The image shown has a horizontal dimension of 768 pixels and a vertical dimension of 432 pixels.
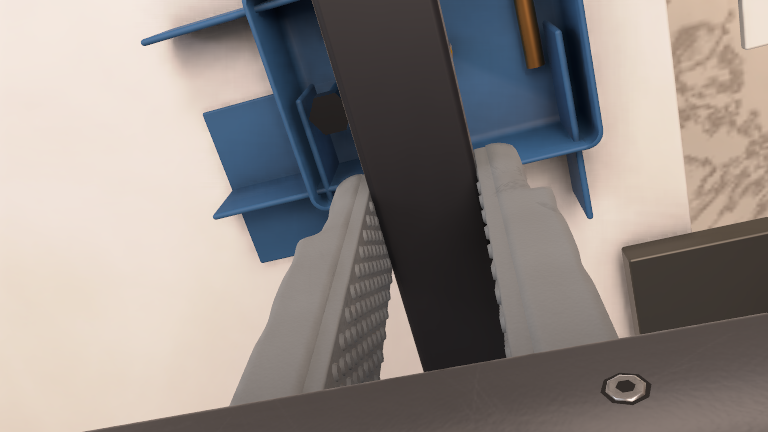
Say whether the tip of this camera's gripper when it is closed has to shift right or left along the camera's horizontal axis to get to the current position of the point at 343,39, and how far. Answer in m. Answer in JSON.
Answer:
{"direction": "left", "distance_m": 0.023}

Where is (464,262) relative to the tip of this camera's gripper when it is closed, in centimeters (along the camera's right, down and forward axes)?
(0.7, 1.7, -1.2)

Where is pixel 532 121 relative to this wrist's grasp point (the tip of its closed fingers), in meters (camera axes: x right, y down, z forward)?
(0.085, -0.058, 0.248)

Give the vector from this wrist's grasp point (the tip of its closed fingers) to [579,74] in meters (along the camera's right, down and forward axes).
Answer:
(0.105, -0.081, 0.210)

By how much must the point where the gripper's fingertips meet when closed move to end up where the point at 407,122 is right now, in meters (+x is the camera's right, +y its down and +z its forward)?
(-0.008, -0.018, -0.027)

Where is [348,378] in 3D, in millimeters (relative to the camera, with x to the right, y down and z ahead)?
(-6, 28, 111)

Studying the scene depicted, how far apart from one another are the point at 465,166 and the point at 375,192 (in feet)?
0.08

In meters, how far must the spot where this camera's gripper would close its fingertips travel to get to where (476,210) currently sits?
0.02

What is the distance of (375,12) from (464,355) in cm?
9.7

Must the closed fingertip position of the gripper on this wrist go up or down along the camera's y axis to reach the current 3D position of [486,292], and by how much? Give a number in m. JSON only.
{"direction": "down", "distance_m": 0.026}

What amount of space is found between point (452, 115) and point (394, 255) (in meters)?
0.04

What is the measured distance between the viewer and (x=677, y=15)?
111.9 cm

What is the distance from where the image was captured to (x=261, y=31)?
37.6 cm

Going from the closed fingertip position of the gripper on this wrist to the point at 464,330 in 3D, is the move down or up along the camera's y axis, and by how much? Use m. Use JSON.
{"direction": "down", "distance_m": 0.037}

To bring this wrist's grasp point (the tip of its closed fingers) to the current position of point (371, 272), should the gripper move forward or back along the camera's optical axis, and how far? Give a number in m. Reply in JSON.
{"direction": "back", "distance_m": 0.037}

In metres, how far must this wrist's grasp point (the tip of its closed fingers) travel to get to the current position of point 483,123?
0.26

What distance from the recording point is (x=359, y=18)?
149mm

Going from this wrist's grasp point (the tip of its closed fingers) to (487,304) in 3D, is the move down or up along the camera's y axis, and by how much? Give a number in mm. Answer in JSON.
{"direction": "down", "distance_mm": 29}

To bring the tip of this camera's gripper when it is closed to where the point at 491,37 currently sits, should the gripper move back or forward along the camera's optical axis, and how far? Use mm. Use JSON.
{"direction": "forward", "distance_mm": 229}

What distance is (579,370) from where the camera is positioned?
0.228ft
